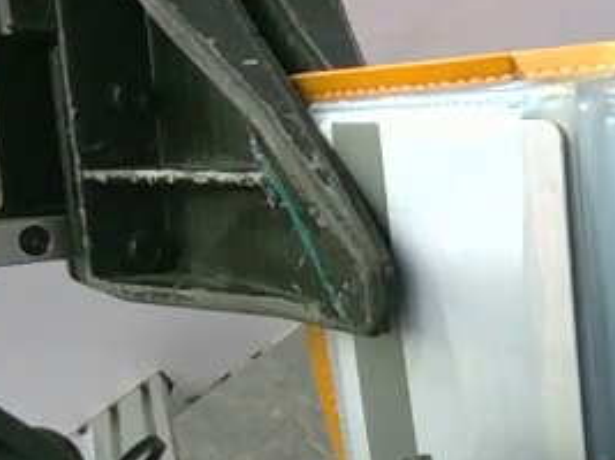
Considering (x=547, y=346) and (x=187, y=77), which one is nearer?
(x=547, y=346)

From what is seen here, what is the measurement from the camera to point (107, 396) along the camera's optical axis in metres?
0.84

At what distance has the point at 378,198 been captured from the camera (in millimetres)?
163

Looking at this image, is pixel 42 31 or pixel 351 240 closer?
pixel 351 240

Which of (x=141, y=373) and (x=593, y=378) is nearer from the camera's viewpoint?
(x=593, y=378)

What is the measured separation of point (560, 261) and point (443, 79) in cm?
3.6

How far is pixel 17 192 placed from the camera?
219 mm

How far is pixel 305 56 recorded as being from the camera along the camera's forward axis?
0.629ft

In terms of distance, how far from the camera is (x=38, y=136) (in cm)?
22.0

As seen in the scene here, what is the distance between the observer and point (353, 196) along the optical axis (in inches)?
6.45

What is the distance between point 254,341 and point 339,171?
26.87 inches

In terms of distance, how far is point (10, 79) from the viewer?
218mm

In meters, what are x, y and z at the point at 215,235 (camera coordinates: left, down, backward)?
(0.016, 0.002, -0.202)

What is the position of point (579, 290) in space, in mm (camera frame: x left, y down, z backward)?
(-37, 8, -133)

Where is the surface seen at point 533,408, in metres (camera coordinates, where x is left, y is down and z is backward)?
(-0.033, 0.026, -0.143)

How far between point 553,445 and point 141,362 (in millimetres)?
725

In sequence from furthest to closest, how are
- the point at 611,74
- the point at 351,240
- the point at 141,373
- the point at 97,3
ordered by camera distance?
1. the point at 141,373
2. the point at 97,3
3. the point at 351,240
4. the point at 611,74

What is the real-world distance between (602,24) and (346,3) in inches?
8.52

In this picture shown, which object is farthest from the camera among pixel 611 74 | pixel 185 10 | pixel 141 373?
pixel 141 373

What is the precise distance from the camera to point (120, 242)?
0.21m

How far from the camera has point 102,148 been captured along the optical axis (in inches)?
8.29
